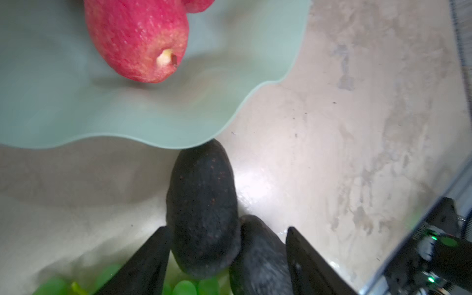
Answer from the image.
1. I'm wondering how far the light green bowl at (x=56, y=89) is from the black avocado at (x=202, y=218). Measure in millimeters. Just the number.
105
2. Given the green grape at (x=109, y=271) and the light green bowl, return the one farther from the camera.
green grape
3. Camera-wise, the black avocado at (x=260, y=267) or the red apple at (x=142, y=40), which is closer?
red apple
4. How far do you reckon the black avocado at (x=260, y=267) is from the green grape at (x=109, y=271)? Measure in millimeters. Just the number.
113
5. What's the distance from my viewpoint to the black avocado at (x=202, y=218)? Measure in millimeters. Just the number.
103
